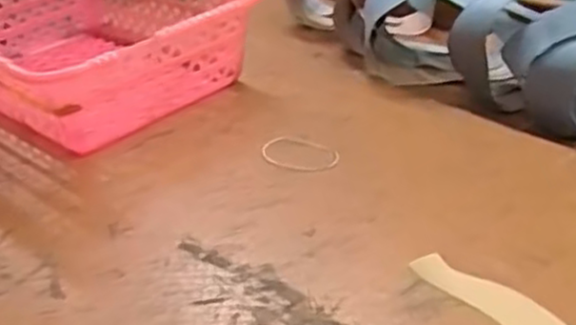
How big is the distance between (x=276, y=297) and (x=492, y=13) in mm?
415

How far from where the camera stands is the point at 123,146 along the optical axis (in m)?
0.826

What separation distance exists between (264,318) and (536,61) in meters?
0.395

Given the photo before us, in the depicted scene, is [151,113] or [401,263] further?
[151,113]

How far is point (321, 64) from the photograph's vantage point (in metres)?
1.025

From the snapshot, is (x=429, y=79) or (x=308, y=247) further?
(x=429, y=79)

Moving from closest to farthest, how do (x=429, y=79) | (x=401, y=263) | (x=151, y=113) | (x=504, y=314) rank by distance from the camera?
1. (x=504, y=314)
2. (x=401, y=263)
3. (x=151, y=113)
4. (x=429, y=79)

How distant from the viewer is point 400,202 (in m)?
0.678

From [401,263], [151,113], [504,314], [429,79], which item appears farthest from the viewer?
[429,79]

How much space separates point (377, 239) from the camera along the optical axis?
64.2 centimetres

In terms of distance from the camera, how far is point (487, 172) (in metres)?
0.701

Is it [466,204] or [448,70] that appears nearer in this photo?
[466,204]

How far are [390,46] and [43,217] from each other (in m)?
0.514

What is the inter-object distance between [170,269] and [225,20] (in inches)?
13.81

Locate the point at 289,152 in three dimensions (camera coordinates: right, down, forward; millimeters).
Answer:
(2, -10, 776)

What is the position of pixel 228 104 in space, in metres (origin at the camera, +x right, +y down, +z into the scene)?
(-0.072, -0.070, 0.899)

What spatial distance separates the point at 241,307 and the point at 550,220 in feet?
0.909

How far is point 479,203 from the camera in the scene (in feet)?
2.191

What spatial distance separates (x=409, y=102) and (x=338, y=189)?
207 mm

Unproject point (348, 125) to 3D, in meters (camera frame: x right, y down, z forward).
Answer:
(0.067, -0.041, 0.826)

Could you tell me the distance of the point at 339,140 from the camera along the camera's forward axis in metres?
0.795

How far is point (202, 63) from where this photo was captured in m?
0.874

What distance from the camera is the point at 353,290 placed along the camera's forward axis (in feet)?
1.940
